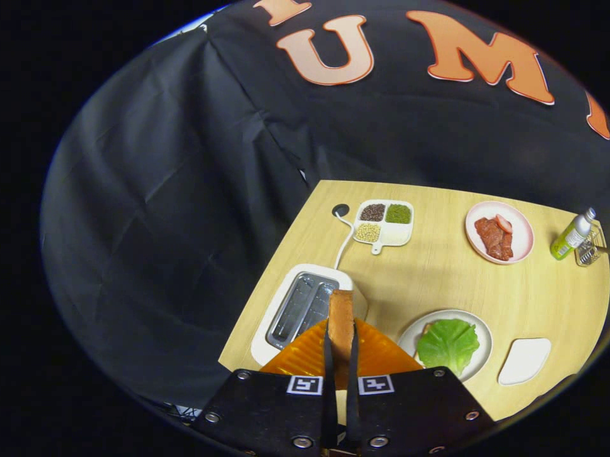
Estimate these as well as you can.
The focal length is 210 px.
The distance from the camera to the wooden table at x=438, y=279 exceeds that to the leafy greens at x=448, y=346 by 0.127m.
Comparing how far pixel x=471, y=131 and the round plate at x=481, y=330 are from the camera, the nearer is the round plate at x=481, y=330.
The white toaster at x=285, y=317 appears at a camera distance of 0.298m.
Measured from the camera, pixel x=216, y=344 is 0.750m away.
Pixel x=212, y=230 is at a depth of 0.848m.
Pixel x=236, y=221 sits 0.977m from the camera.
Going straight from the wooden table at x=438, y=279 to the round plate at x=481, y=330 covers 0.172m.
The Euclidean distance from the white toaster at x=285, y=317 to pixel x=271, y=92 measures 0.949m.
